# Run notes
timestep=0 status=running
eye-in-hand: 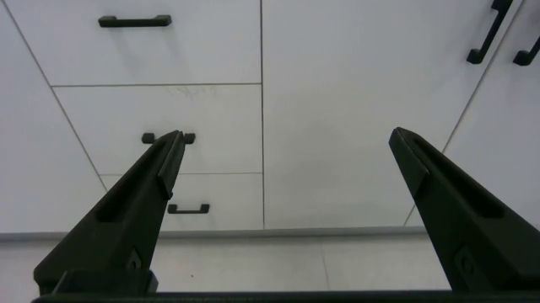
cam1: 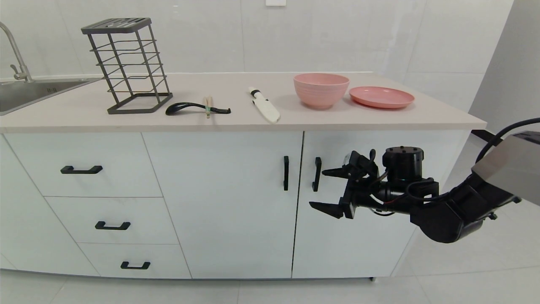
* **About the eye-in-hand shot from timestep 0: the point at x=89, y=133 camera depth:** 55.7 centimetres.
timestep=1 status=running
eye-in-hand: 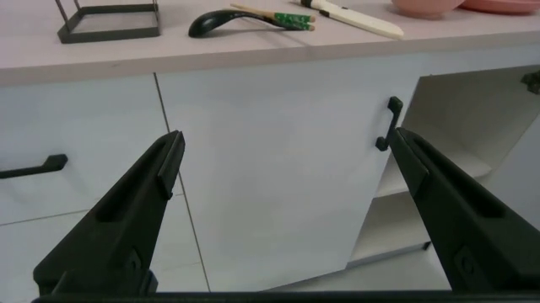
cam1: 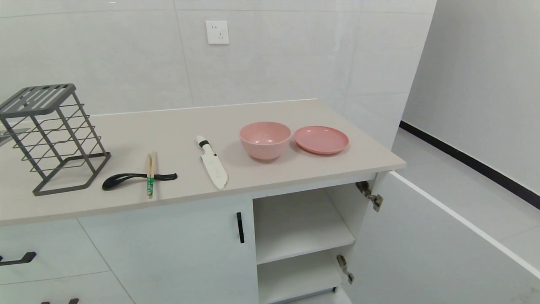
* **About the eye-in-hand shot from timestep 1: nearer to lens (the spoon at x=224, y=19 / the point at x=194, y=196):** The spoon at x=224, y=19.
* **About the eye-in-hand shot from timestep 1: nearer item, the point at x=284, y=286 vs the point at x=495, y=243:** The point at x=495, y=243.
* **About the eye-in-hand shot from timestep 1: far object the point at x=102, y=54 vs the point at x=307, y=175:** The point at x=307, y=175.
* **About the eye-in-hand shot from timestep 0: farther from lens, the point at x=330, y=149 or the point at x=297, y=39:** The point at x=330, y=149.
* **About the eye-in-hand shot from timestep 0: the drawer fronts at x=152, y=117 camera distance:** 53.5 centimetres.
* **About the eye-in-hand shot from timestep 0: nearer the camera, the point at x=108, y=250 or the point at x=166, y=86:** The point at x=108, y=250.
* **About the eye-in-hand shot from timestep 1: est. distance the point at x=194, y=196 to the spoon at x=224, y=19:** 28.5 centimetres.
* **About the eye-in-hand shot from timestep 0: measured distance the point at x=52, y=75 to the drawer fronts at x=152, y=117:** 17.6 centimetres.
